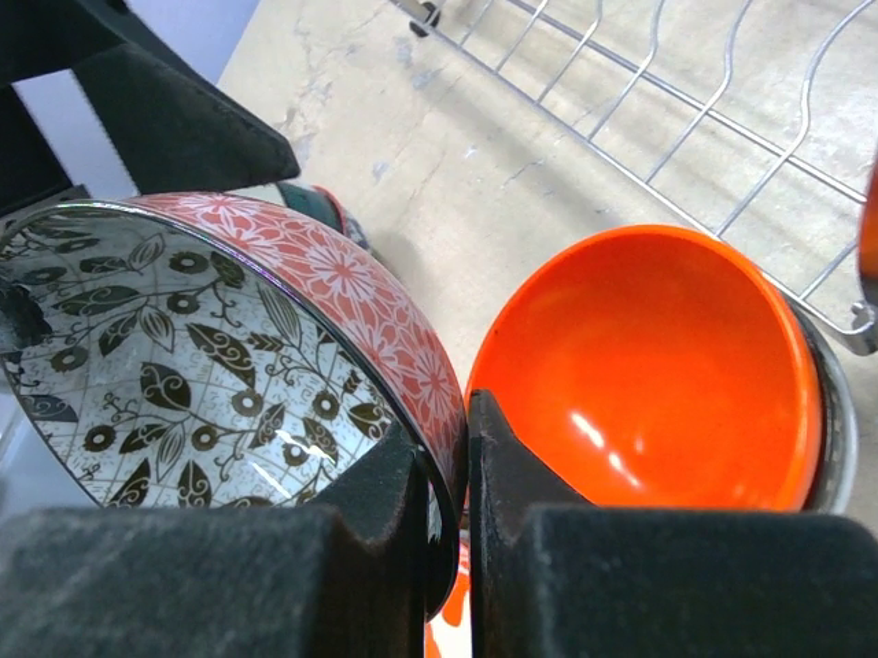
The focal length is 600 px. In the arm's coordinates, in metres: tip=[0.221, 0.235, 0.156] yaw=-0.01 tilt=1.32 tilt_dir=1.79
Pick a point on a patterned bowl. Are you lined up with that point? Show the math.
Patterned bowl: pixel (236, 357)
Going straight down, the gripper lands at: (595, 437)
Offset right in the image ≈ -0.048 m
Offset up in the image ≈ 0.014 m
Image right, in the arm's axes = (cos(yaw), sin(yaw)) = (cos(-0.01), sin(-0.01)) = (1.000, -0.010)
Image up, in the arm's axes = (-sin(yaw), cos(yaw)) = (0.010, 1.000)
Move = offset right × image right + offset up × image up = -0.048 × (1.000, -0.010) + 0.014 × (0.010, 1.000) = (-0.048, 0.014) m
Goal = tip + move = (0.221, 0.235) + (-0.048, 0.014) = (0.173, 0.249) m
Distance to move = √((-0.048)² + 0.014²) = 0.050 m
Lined up (within 0.02 m)? 0.050 ≥ 0.02, so no
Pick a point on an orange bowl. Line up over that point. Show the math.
Orange bowl: pixel (644, 366)
Going straight down, the gripper lands at: (595, 437)
Offset right in the image ≈ 0.019 m
Offset up in the image ≈ 0.022 m
Image right, in the arm's axes = (cos(yaw), sin(yaw)) = (cos(-0.01), sin(-0.01)) = (1.000, -0.010)
Image up, in the arm's axes = (-sin(yaw), cos(yaw)) = (0.010, 1.000)
Move = offset right × image right + offset up × image up = 0.019 × (1.000, -0.010) + 0.022 × (0.010, 1.000) = (0.019, 0.022) m
Goal = tip + move = (0.221, 0.235) + (0.019, 0.022) = (0.240, 0.257) m
Distance to move = √(0.019² + 0.022²) = 0.029 m
Lined up to begin with (within 0.02 m)? 0.029 ≥ 0.02, so no
